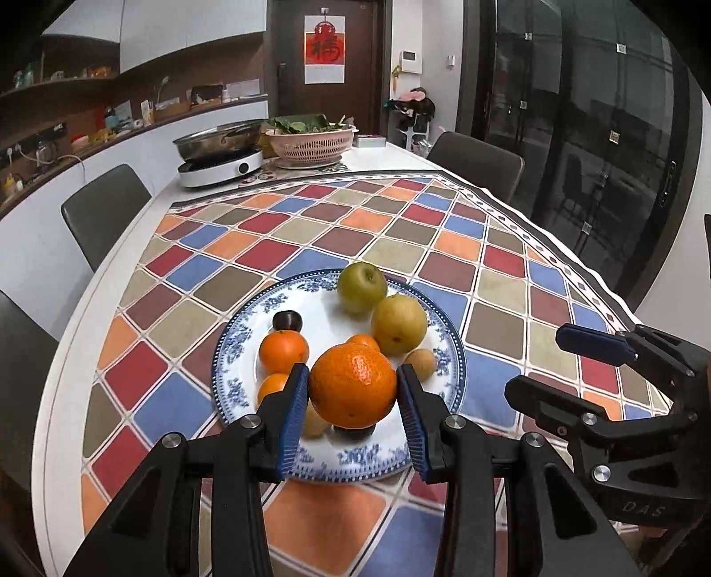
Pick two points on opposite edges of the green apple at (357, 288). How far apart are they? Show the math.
Real span ≈ 4.8 cm
Endpoints: (341, 304), (379, 269)
Span in the image = √((379 − 341)² + (304 − 269)²) = 52 px
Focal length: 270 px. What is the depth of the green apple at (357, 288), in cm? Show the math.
Depth = focal length × real span ÷ span in the image = 270 × 4.8 ÷ 52 = 24.9 cm
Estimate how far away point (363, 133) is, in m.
2.07
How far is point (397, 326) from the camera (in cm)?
21.1
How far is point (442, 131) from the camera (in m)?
1.67
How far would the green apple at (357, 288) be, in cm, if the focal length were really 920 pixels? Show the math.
Depth = focal length × real span ÷ span in the image = 920 × 4.8 ÷ 52 = 84.9 cm
